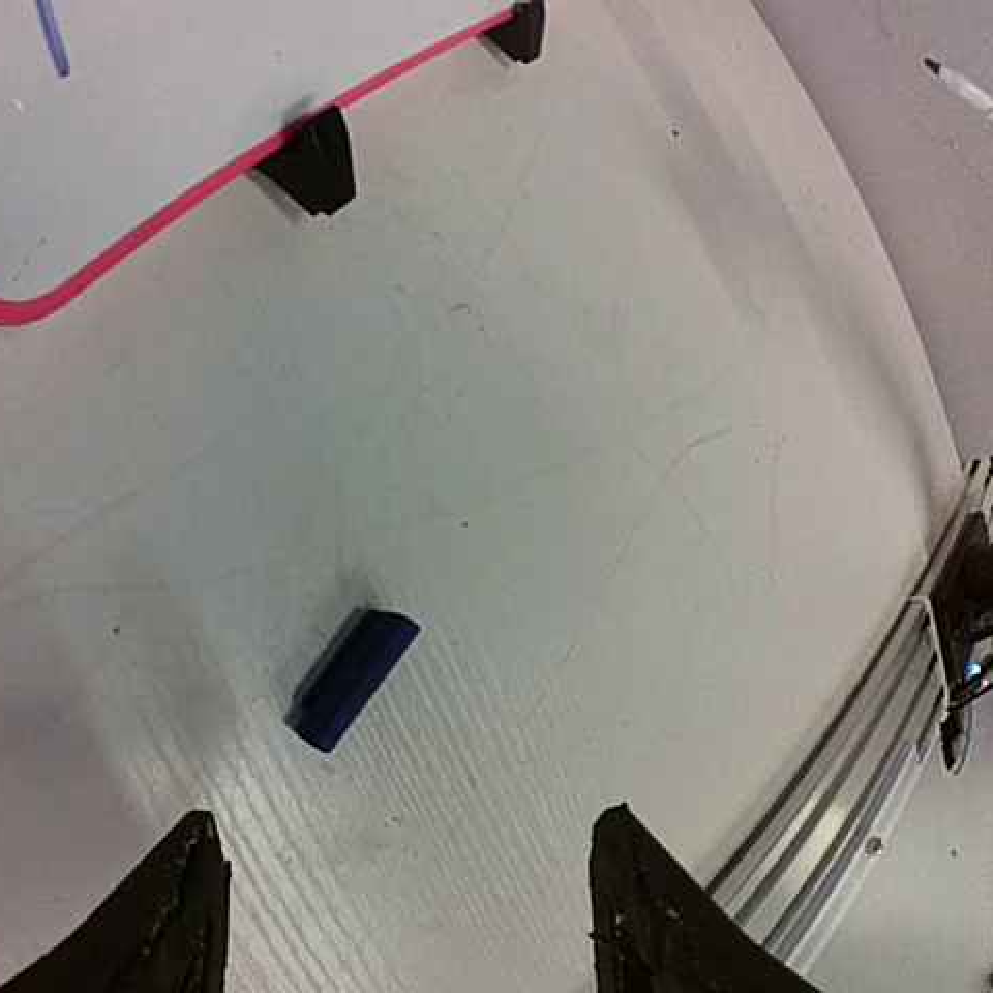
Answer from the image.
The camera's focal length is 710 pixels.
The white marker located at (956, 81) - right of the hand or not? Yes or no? Yes
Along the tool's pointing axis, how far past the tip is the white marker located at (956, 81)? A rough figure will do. 7 in in the pointing direction.
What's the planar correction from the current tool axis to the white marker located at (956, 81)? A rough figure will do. Shift 8 in right and 6 in up.
